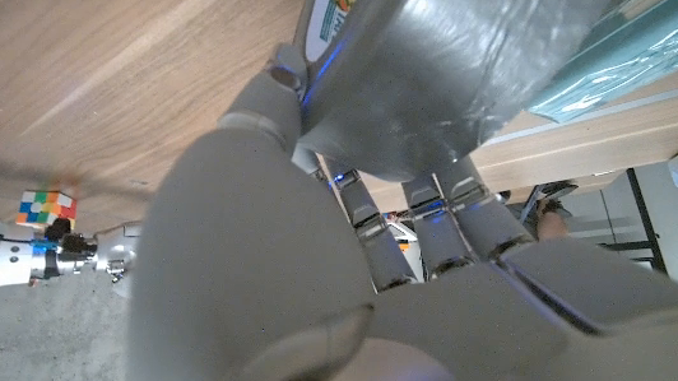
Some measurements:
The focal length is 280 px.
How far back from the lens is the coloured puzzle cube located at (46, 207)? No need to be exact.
49 centimeters
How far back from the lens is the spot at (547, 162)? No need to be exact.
51 centimeters
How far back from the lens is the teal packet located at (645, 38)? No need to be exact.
21 centimeters
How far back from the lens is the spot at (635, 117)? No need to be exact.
39 centimeters
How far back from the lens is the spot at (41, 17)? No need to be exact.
21 centimeters
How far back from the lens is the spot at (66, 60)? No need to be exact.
25 centimeters
